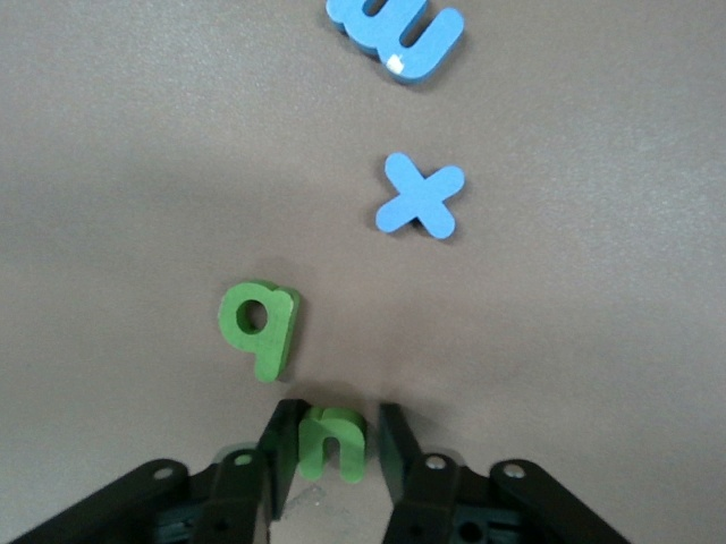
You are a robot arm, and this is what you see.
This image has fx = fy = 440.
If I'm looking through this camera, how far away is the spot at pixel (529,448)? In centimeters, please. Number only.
15.0
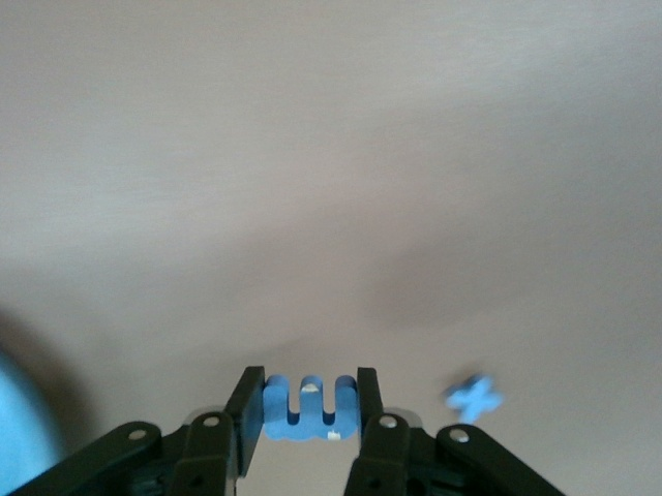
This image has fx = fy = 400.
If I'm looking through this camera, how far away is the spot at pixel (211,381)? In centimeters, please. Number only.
24.5
